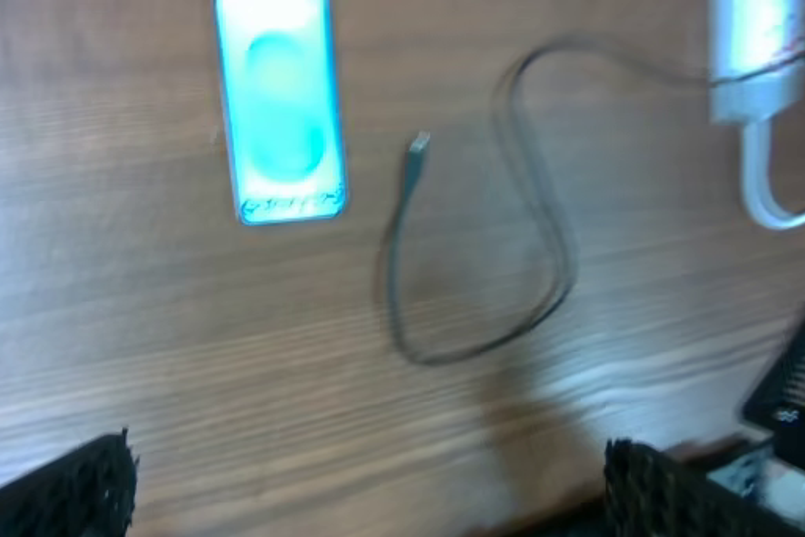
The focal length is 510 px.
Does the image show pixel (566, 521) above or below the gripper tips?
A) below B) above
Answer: A) below
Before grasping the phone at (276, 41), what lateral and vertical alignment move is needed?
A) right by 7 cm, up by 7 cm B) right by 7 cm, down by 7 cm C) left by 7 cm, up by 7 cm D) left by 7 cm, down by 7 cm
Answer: C) left by 7 cm, up by 7 cm
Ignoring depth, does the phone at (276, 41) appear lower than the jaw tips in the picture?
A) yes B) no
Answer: B) no
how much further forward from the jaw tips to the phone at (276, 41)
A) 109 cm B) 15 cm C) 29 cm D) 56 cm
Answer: C) 29 cm
